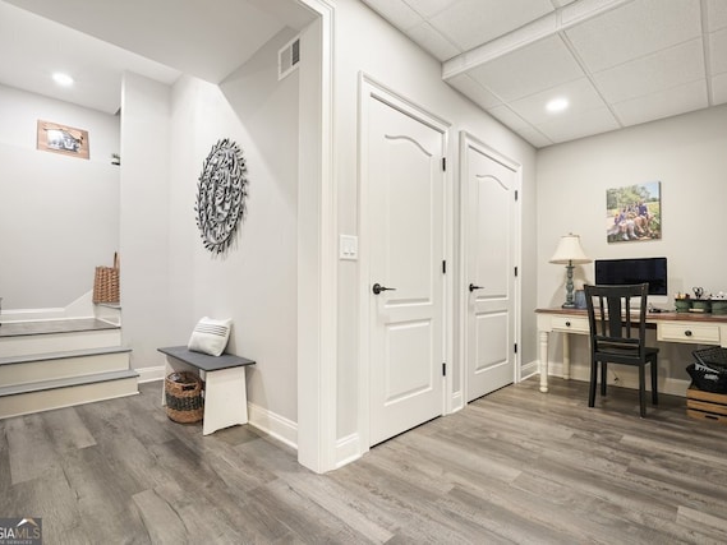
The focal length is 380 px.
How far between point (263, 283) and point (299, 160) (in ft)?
2.99

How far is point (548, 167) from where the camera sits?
4176mm

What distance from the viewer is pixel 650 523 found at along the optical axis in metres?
1.53

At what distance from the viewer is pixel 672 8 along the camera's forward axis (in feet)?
6.85

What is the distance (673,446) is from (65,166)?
232 inches

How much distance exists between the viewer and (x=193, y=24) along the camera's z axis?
8.03ft

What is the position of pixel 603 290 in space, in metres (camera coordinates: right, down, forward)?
(1.85, 0.14, 2.94)

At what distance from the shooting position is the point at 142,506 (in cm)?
164

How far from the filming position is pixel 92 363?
328 cm

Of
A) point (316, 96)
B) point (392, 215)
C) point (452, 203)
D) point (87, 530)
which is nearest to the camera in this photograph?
point (87, 530)

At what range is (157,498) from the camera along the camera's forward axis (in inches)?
66.8

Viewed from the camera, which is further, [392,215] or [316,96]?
[392,215]

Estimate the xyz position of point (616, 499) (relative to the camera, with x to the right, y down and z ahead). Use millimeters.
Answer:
(1128, 1013, 1699)

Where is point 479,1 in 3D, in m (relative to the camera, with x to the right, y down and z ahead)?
(0.66, -1.54, 2.17)

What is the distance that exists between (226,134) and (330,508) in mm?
2667

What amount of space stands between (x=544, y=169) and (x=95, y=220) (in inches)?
201

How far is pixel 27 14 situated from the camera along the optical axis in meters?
2.89

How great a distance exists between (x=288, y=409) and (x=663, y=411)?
2810 mm

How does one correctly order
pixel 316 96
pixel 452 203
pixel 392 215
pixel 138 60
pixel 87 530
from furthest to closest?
pixel 138 60 > pixel 452 203 > pixel 392 215 > pixel 316 96 > pixel 87 530

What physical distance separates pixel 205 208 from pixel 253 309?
1123 millimetres

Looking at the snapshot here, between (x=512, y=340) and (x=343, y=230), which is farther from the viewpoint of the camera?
(x=512, y=340)

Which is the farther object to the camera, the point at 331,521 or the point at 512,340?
the point at 512,340

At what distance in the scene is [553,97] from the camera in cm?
311
